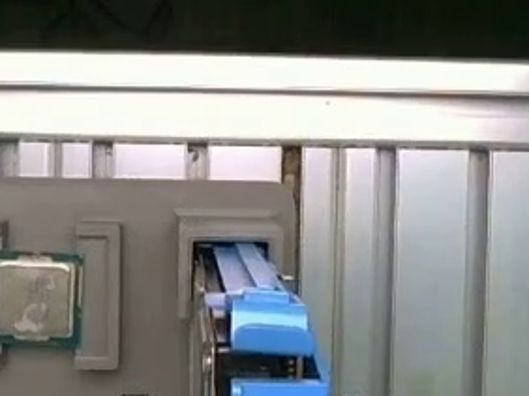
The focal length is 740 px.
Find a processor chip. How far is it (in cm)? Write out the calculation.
Pixel: (36, 297)
Endpoints: (33, 345), (36, 253)
Size in pixels = sqrt((36 - 33)^2 + (345 - 253)^2) = 92 px
True size ≈ 3.7 cm
Depth = focal length * true size / size in pixels = 740 * 3.7 / 92 = 29.8 cm
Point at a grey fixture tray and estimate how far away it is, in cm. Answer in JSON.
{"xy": [149, 216], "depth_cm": 30.5}
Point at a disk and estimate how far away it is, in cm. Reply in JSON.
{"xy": [276, 381], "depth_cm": 15.6}
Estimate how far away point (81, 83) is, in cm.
31.1
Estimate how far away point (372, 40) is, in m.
1.13
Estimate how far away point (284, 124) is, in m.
0.31
